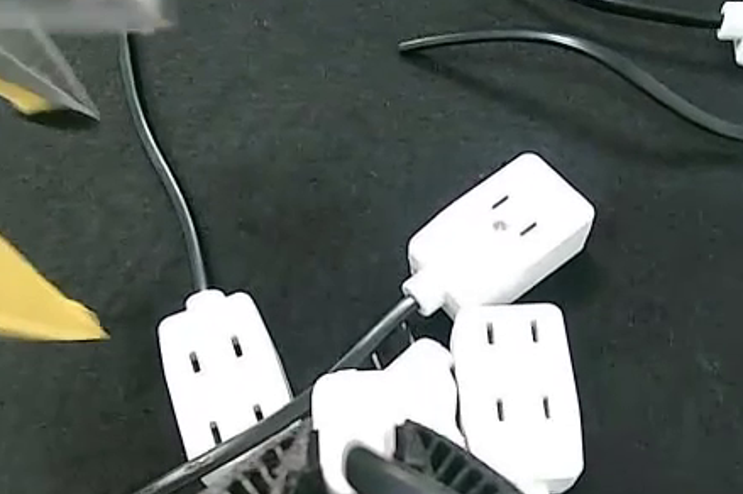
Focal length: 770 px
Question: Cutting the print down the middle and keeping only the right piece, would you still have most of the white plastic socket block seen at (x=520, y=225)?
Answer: yes

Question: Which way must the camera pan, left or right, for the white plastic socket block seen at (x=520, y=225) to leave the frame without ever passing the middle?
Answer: left

